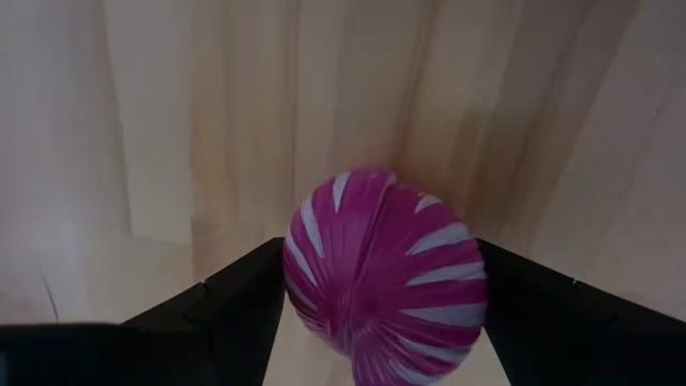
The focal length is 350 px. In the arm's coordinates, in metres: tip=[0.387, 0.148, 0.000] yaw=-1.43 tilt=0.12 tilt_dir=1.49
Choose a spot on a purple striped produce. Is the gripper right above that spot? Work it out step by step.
Purple striped produce: at (383, 272)
Going straight down, the gripper lands at: (377, 256)
Error right in the image ≈ 0.002 m
Error up in the image ≈ 0.009 m, ignoring height (the point only appears below the landing spot because of the viewpoint)
Image right, in the arm's axes = (cos(yaw), sin(yaw)) = (cos(-1.43), sin(-1.43)) = (0.140, -0.990)
Image up, in the arm's axes = (-sin(yaw), cos(yaw)) = (0.990, 0.140)
Move = error right · image right + error up · image up = 0.002 · (0.140, -0.990) + 0.009 · (0.990, 0.140) = (0.009, -0.001) m
New position = tip + move = (0.387, 0.148) + (0.009, -0.001) = (0.396, 0.147) m
Distance to move = √(0.009² + (-0.001)²) = 0.009 m
Lined up (within 0.02 m)? 0.009 < 0.02, so yes
